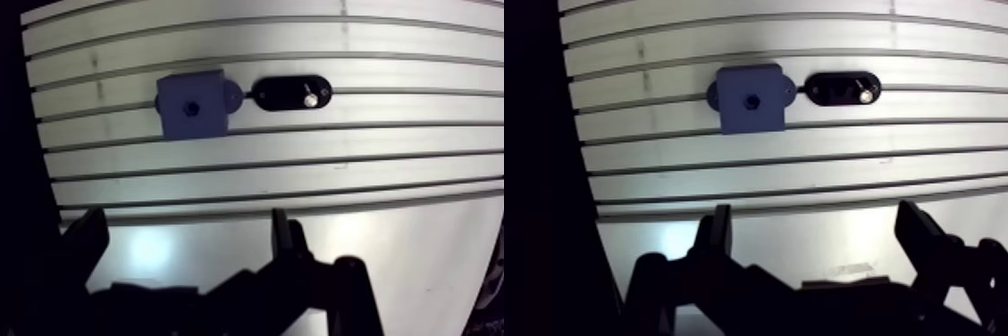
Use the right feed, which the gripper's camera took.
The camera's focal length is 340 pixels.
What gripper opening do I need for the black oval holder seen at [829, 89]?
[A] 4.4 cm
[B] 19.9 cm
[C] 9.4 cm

A

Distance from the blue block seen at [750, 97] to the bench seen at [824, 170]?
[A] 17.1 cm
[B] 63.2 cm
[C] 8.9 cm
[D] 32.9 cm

A

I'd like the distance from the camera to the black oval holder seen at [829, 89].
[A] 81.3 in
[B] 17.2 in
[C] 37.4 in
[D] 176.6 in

B

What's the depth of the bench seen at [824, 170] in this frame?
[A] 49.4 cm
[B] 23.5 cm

A

